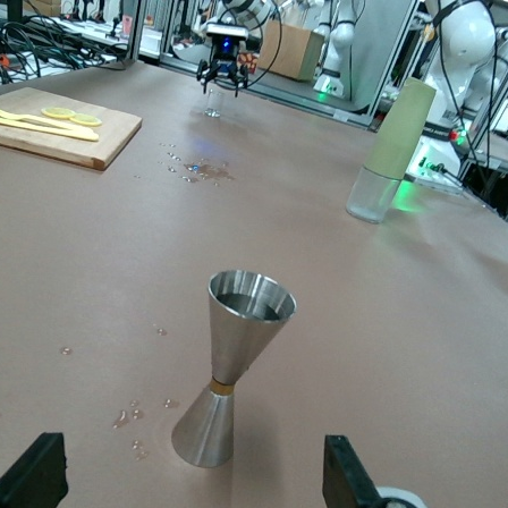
**Estimate the camera's range to the jigger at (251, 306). I need it in meters. Answer in a sentence.**
I'd estimate 0.247 m.

**How much up-down offset separates the jigger from the TCP's approach line in the tool frame, in meters? Answer in a sentence.**
Jog 0.038 m up.

**Is the jigger right of the gripper or left of it? Tell me briefly.**
Right, I think.

